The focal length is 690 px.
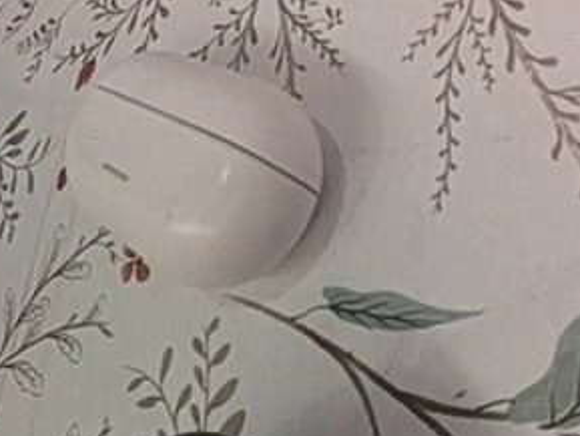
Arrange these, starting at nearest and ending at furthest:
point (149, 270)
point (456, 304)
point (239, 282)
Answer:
point (456, 304) < point (239, 282) < point (149, 270)

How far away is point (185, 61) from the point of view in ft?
0.43

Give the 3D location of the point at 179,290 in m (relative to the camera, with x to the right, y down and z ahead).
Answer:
(-0.023, 0.015, 0.141)

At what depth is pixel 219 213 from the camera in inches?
4.38

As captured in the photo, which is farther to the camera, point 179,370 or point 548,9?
point 179,370

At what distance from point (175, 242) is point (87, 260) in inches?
2.26

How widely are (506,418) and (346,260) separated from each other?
0.04 m

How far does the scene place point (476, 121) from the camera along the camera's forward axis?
11.1 centimetres

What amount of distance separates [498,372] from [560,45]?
53 millimetres

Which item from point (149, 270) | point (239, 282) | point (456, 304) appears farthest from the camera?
point (149, 270)

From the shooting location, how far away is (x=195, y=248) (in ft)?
0.38

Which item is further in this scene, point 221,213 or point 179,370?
point 179,370

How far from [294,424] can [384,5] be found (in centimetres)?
8.1

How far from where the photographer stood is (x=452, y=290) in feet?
0.34

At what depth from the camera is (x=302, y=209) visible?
11.4 centimetres

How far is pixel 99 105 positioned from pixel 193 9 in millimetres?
48

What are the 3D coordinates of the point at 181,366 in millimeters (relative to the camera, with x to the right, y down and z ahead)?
(-22, 30, 133)

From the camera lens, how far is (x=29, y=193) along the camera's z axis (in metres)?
0.20

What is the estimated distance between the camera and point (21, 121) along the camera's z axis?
0.21 meters

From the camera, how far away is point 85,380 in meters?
0.15

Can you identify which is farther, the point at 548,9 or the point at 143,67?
the point at 143,67

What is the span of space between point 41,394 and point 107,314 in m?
0.03

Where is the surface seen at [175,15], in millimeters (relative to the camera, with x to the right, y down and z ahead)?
(-29, -54, 175)
